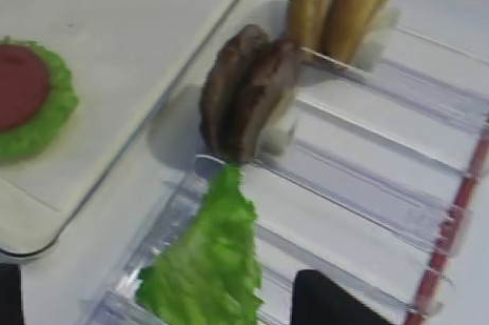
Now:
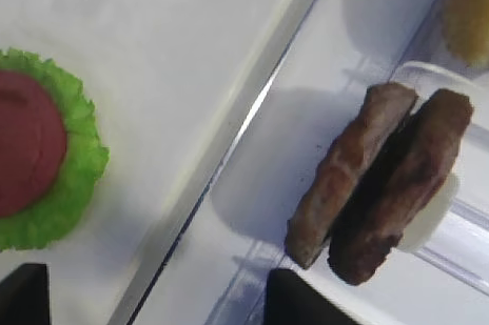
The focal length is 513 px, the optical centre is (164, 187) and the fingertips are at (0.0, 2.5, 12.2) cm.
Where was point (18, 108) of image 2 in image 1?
[17, 66]
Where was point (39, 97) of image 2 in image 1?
[34, 60]
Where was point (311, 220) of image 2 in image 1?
[215, 74]
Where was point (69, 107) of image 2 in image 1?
[54, 72]
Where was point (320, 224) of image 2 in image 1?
[220, 76]
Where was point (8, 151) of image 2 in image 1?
[5, 91]
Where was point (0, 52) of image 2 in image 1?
[10, 37]
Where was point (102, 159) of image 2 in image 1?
[73, 102]
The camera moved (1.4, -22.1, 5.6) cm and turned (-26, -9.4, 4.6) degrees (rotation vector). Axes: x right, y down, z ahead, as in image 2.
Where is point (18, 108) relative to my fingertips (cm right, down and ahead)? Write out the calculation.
Match in image 1: (17, 66)
Lens distortion: small
Without the rotation = (17, 66) rotated by (26, 9.4, -4.6) degrees = (60, -208)
Parallax in y = -208 - 108 = -316 px
Pixels from centre = -208 - 187 = -395 px
Depth = (focal length × move down - pixels from centre × move ahead) / parallax = (513 × (-22.1) - (-395) × 5.6) / (-316) = (-11337.3 - (-2212)) / (-316) = -9125.3 / (-316) = 28.9 cm
Right of the camera = (x - centre x) × depth / focal length = (18 - 164) × 28.9 / 513 = -8.2 cm
Down from the camera = (y - centre y) × depth / focal length = (108 - 187) × 28.9 / 513 = -4.5 cm
From the fingertips = (right, down, depth) - fingertips = (-8.2, -4.5, 28.9) - (0.0, 2.5, 12.2) = (-8.2, -7.0, 16.7) cm
Between the fingers? no
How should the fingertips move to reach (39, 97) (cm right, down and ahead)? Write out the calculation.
Match in image 1: (34, 60)
Lens distortion: small
Without the rotation = (34, 60) rotated by (26, 9.4, -4.6) degrees = (78, -220)
Parallax in y = -220 - 97 = -317 px
Pixels from centre = -220 - 187 = -407 px
Depth = (focal length × move down - pixels from centre × move ahead) / parallax = (513 × (-22.1) - (-407) × 5.6) / (-317) = (-11337.3 - (-2279.2)) / (-317) = -9058.1 / (-317) = 28.6 cm
Right of the camera = (x - centre x) × depth / focal length = (39 - 164) × 28.6 / 513 = -7.0 cm
Down from the camera = (y - centre y) × depth / focal length = (97 - 187) × 28.6 / 513 = -5.0 cm
From the fingertips = (right, down, depth) - fingertips = (-7.0, -5.0, 28.6) - (0.0, 2.5, 12.2) = (-7.0, -7.5, 16.4) cm
Between the fingers? no
